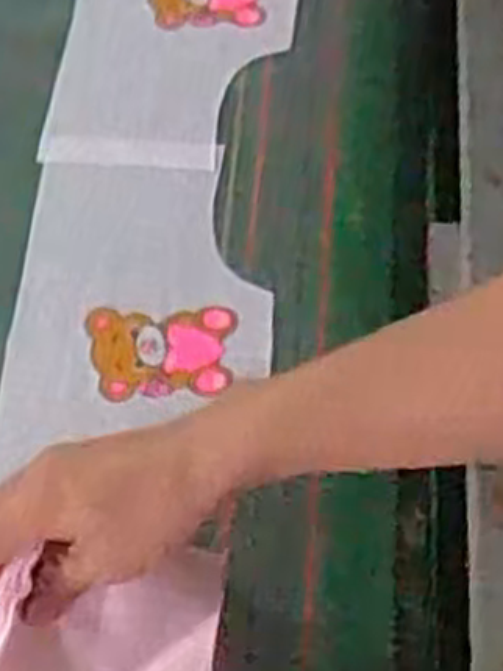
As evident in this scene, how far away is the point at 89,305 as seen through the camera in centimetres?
71.4

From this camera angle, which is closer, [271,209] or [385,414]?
[385,414]

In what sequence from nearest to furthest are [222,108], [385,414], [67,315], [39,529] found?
1. [385,414]
2. [39,529]
3. [67,315]
4. [222,108]

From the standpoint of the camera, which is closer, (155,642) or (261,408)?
(261,408)

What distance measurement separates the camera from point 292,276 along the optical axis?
73.2cm

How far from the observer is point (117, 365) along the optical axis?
0.697m

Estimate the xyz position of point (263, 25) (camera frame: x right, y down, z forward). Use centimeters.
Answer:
(0.9, -21.4, 82.2)

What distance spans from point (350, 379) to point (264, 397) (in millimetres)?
41

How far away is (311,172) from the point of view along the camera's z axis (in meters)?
0.773

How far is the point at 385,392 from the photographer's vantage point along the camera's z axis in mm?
501

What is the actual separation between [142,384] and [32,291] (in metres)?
0.096

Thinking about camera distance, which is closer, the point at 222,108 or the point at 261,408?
the point at 261,408

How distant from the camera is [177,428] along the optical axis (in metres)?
0.544

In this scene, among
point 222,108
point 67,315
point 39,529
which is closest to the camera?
point 39,529

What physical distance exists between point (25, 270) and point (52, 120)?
109mm

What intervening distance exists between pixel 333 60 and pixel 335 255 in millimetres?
150

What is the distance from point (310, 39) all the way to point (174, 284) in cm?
21.4

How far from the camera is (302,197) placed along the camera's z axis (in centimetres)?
76.0

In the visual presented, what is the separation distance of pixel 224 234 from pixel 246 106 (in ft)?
0.327

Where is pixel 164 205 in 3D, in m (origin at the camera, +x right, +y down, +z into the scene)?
(-0.054, -0.082, 0.756)

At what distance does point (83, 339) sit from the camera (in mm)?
707

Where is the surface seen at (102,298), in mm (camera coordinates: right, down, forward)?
(-88, -22, 718)

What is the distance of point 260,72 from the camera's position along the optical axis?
798 millimetres
